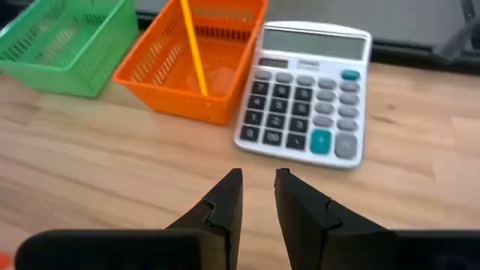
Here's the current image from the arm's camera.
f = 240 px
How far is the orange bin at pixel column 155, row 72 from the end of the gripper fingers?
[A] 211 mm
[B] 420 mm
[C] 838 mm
A
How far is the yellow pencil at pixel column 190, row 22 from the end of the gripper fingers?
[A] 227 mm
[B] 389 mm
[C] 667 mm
A
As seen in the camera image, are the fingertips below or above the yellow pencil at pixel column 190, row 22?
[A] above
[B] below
B
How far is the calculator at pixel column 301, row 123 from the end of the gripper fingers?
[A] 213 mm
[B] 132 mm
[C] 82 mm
B
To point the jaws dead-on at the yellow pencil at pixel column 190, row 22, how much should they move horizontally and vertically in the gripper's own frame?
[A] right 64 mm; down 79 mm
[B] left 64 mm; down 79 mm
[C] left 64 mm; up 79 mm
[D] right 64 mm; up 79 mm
C
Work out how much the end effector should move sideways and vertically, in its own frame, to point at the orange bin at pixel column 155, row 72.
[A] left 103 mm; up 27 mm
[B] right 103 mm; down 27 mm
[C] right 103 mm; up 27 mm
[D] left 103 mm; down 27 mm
A
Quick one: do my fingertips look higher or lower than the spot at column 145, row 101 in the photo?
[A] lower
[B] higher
A
